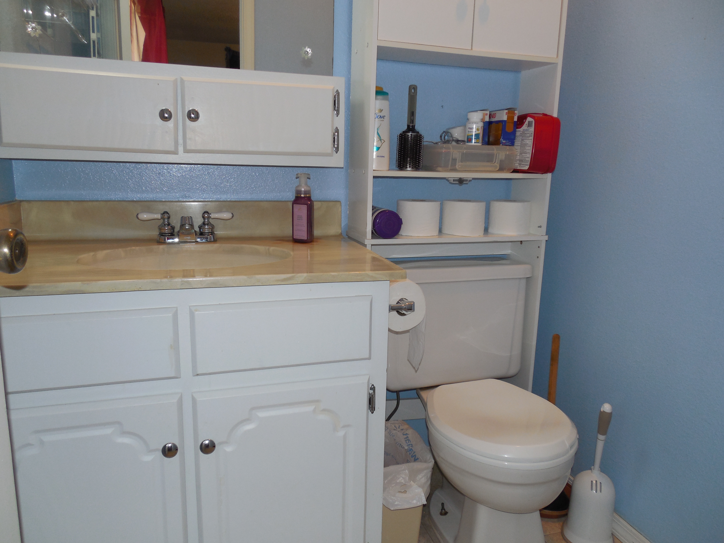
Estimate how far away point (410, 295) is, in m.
1.22
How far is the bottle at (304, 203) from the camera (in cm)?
144.1
